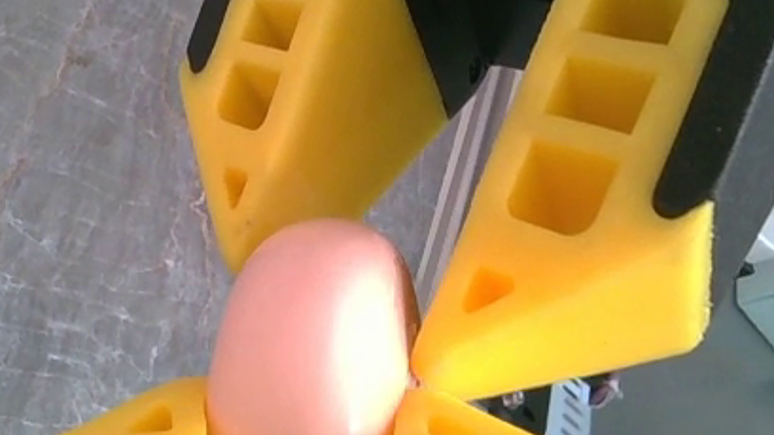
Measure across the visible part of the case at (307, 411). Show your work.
Actual size ≈ 2.0 cm
Edge pixels: (206, 401), (393, 420)
Size in pixels = √((393 - 206)² + (420 - 401)²) = 188 px
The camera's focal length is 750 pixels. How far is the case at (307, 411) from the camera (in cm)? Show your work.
Depth = focal length × actual size / size in pixels = 750 × 2.0 / 188 = 8.0 cm
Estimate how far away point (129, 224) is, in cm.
34.5
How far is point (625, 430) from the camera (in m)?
0.520
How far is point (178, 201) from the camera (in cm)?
36.8
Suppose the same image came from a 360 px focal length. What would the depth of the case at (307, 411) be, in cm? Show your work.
Depth = focal length × actual size / size in pixels = 360 × 2.0 / 188 = 3.8 cm
